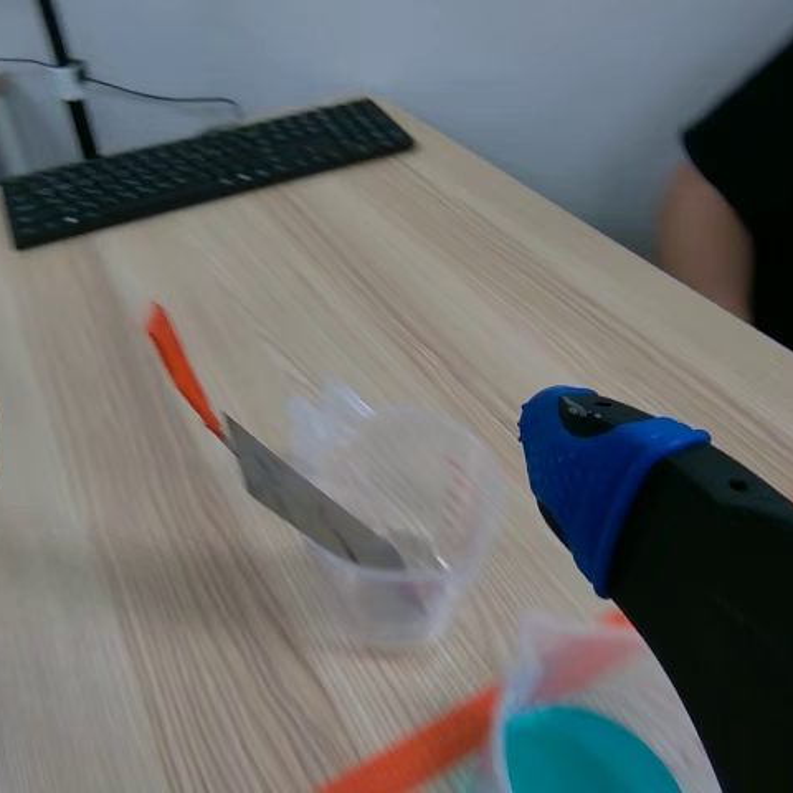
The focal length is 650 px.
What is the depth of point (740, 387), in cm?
43.5
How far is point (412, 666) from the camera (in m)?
0.314
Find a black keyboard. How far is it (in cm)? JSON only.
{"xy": [85, 197], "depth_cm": 62.0}
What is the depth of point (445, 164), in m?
0.667
